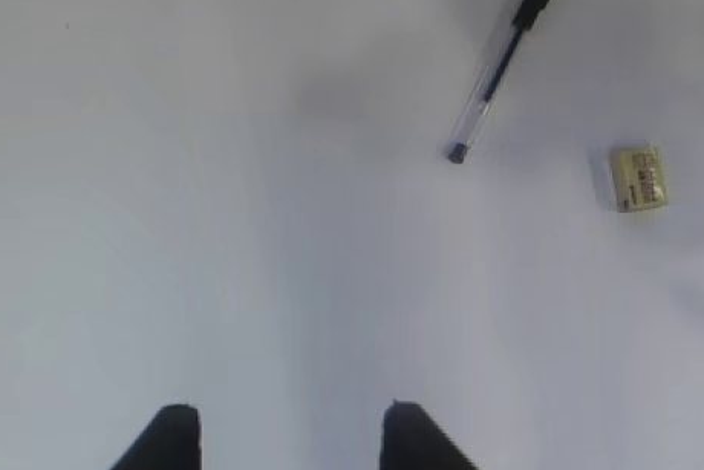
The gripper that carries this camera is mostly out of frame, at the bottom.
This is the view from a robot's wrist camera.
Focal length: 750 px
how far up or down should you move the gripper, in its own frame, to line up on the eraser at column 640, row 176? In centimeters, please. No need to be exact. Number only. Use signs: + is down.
3
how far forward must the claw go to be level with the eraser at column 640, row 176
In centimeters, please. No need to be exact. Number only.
29
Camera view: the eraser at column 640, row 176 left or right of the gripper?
right
